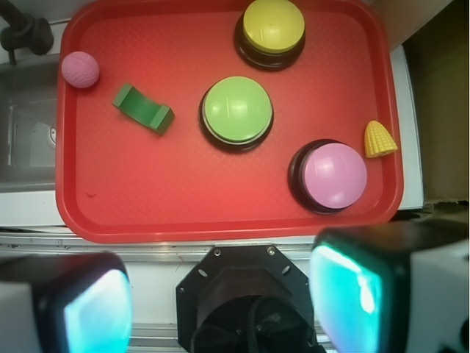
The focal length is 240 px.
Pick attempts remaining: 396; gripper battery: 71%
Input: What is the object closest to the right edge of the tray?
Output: It is a small yellow piece that looks like part of a toy corn cob.
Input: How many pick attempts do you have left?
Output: 396 pick attempts
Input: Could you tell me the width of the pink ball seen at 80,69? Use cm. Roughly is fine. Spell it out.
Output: Four centimetres.
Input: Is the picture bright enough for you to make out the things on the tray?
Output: Yes, it's well lit.
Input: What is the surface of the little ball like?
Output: It is covered in a bumpy, dimpled texture.
